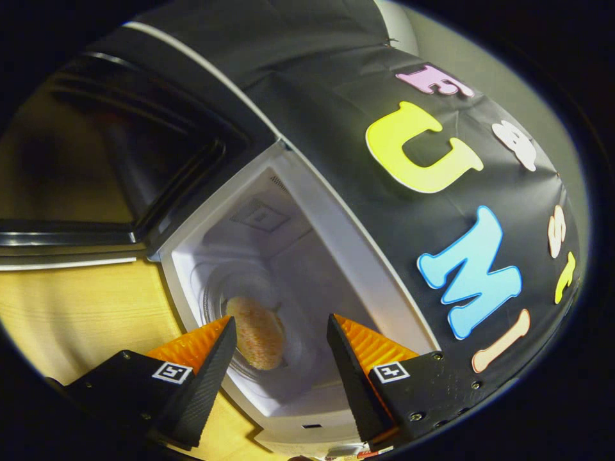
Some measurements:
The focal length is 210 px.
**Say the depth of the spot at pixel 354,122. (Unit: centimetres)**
Roughly 55.7 centimetres

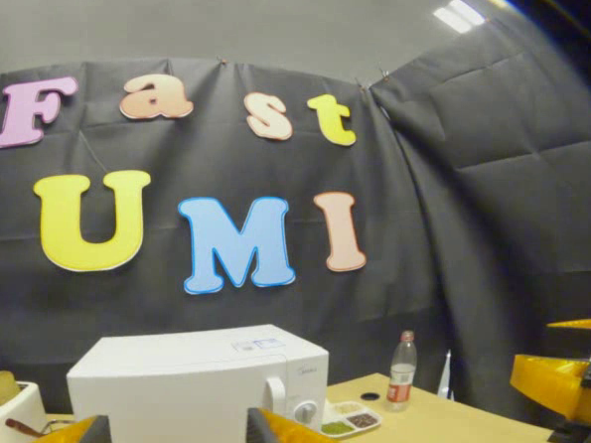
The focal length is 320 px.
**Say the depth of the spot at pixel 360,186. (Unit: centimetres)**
Roughly 128.4 centimetres

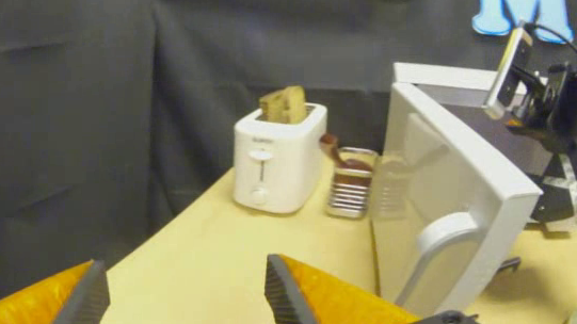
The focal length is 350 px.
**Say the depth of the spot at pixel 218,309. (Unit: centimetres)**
Roughly 38.3 centimetres

